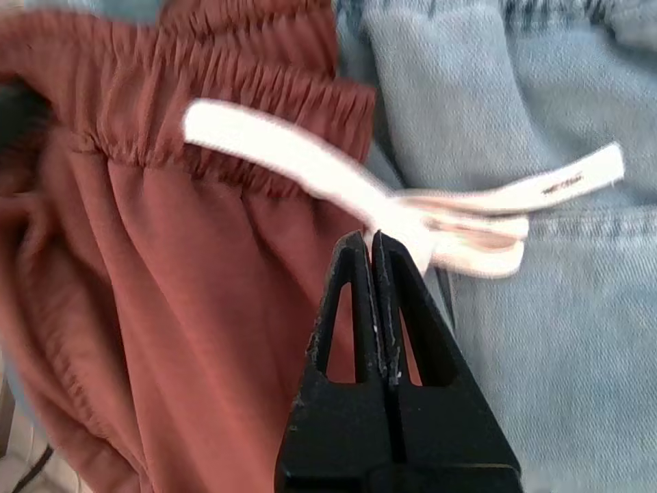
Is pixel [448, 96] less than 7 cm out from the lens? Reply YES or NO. NO
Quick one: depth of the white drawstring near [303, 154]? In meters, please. I'd say 0.140 m.
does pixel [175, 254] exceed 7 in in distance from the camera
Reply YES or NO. NO
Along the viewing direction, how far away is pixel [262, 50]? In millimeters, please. Roughly 146 mm.
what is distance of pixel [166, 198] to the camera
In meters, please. 0.146 m.
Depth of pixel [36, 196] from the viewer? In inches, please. Pixel [36, 196] sits about 6.3 in away.
